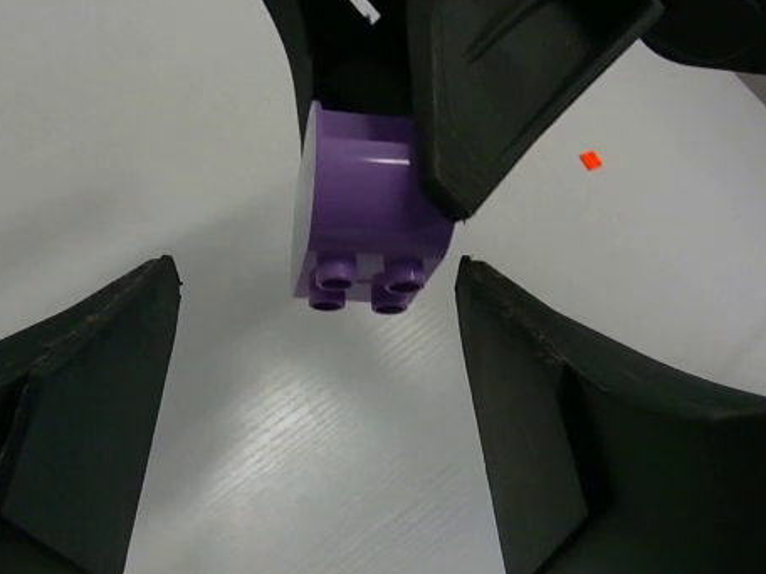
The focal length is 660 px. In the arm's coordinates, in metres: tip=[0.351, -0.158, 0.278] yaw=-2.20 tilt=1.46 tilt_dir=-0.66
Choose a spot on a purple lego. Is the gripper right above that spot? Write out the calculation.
Purple lego: pixel (373, 237)
Going straight down, the gripper lands at: (209, 486)
Gap right in the picture ≈ 0.010 m
Gap up in the picture ≈ 0.005 m
Picture right, in the arm's axes = (cos(yaw), sin(yaw)) = (cos(-2.20), sin(-2.20)) = (-0.589, -0.808)
Picture up, in the arm's axes = (-sin(yaw), cos(yaw)) = (0.808, -0.589)
Move = gap right × picture right + gap up × picture up = 0.010 × (-0.589, -0.808) + 0.005 × (0.808, -0.589) = (-0.002, -0.011) m
Goal = tip + move = (0.351, -0.158) + (-0.002, -0.011) = (0.349, -0.169) m
Distance to move = √((-0.002)² + (-0.011)²) = 0.011 m
Lined up (within 0.02 m)? 0.011 < 0.02, so yes
